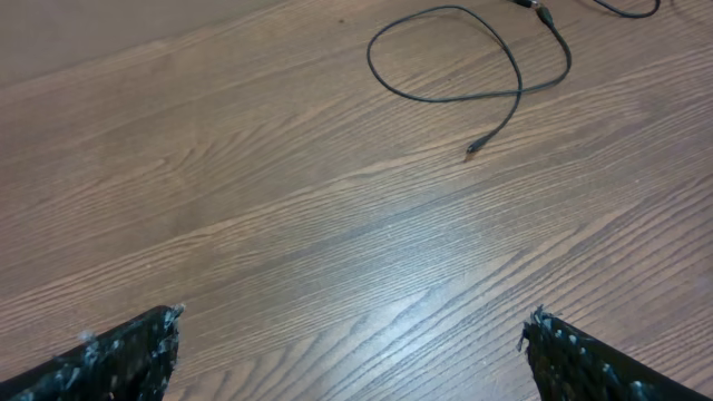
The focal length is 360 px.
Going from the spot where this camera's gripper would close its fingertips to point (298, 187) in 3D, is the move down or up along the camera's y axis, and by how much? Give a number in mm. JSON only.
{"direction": "up", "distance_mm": 51}

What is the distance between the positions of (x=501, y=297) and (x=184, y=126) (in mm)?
456

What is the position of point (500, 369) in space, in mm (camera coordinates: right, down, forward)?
(132, 155, 332)

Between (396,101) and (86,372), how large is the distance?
0.47 meters

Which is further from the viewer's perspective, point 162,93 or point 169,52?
point 169,52

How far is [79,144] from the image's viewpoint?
499mm

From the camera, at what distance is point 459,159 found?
1.448ft

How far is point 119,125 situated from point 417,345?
49.4 cm

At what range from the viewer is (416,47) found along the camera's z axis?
1.774ft

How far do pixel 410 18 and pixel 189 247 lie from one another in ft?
1.54

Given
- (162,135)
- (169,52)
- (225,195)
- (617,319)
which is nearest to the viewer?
(617,319)

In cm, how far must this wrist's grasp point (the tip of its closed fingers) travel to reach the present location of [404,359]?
27.6

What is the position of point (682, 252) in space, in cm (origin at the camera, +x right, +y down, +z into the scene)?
(33.6, 5.2, 37.0)

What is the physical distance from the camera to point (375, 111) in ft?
1.60

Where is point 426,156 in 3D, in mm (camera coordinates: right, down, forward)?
(84, -56, 448)

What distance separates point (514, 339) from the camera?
0.34m

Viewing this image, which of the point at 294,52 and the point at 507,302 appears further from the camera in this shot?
the point at 294,52

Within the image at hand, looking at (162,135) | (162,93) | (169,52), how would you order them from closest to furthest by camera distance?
(162,135)
(162,93)
(169,52)

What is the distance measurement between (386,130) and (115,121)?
387mm

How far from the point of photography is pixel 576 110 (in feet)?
1.52

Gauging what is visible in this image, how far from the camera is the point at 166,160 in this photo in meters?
0.47

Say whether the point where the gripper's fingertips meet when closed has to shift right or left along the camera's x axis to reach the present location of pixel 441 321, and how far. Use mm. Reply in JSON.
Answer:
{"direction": "right", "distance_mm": 84}

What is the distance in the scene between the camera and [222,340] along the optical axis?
361 millimetres

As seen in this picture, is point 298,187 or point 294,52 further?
point 294,52

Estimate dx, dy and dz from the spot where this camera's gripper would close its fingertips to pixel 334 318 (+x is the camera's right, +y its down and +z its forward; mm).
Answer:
(-22, 83, 269)

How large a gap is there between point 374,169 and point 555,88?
0.897ft

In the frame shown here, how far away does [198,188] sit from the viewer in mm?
449
